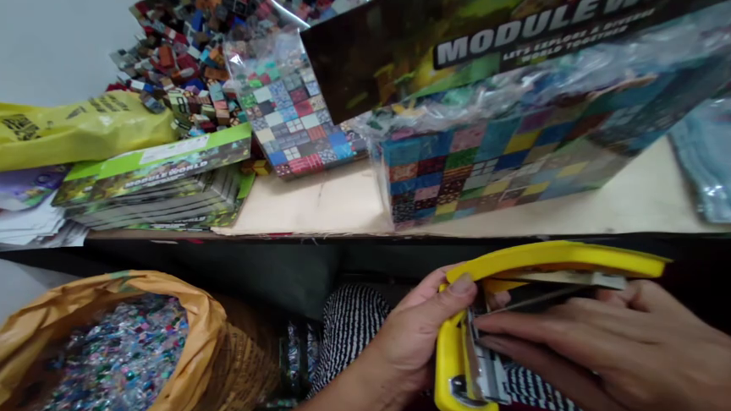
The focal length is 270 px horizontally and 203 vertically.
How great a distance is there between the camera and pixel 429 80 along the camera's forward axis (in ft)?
0.571

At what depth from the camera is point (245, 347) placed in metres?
0.502

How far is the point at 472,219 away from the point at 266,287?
24.67 inches

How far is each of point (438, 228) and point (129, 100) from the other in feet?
1.875

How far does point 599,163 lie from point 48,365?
918 millimetres

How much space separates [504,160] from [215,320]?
45.6 cm

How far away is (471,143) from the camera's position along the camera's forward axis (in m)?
0.204

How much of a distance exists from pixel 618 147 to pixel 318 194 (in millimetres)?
272

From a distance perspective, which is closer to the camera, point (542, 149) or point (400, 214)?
point (542, 149)

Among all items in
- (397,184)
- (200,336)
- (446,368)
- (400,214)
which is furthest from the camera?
(200,336)

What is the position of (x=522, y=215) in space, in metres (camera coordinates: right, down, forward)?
(0.152, 0.017, 0.302)

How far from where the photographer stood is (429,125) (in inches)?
7.05

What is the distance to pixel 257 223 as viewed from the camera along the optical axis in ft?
1.077

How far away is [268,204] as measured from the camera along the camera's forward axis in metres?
0.353

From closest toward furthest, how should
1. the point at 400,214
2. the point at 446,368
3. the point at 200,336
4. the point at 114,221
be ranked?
1. the point at 446,368
2. the point at 400,214
3. the point at 200,336
4. the point at 114,221

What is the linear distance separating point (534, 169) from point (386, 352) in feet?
0.735

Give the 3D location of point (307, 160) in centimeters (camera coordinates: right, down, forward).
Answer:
(-7.4, -7.3, 35.0)

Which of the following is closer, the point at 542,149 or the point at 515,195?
the point at 542,149

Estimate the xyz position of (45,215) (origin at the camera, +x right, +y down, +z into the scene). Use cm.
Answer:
(-50.2, 1.3, 34.5)

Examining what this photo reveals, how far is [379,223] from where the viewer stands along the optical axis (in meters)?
0.310

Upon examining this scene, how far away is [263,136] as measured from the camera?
1.154ft

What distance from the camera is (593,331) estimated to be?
5.21 inches
